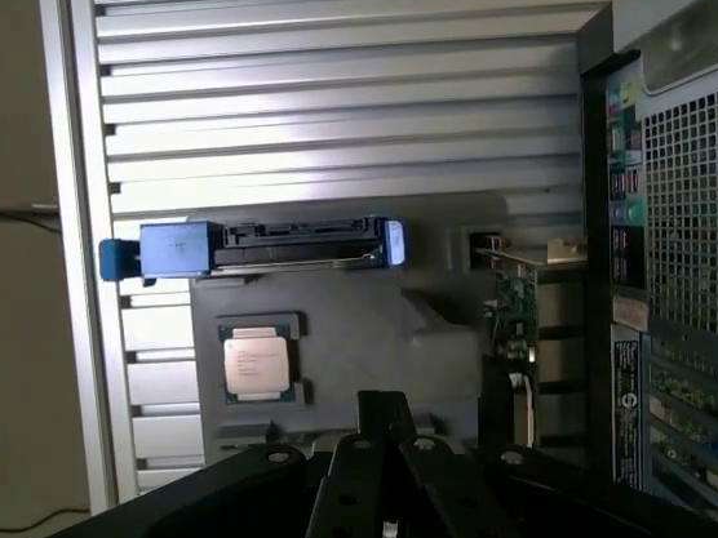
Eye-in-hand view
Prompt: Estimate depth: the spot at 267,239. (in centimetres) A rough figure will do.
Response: 19

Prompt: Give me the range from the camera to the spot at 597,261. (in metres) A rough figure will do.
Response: 0.33

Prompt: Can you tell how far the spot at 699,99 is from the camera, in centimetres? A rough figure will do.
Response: 24

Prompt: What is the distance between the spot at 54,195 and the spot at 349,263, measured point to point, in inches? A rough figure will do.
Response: 47

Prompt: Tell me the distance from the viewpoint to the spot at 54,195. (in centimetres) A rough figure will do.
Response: 114

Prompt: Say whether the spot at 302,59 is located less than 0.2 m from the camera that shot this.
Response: No

